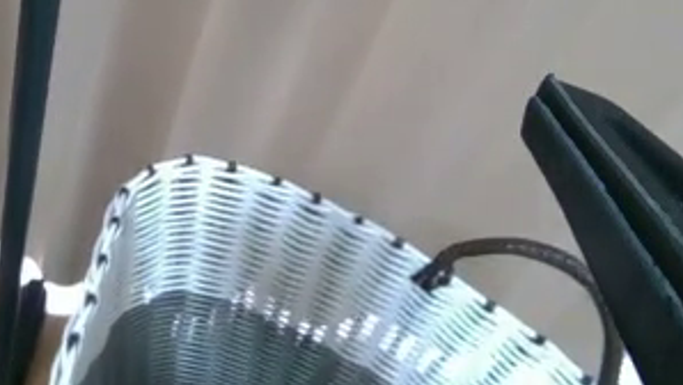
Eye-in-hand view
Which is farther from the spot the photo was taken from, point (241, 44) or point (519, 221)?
point (519, 221)
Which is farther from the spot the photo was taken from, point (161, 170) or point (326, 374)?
point (326, 374)
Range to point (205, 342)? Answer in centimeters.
70.5cm
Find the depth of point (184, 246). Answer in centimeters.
62.6cm
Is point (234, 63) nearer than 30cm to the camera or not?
no
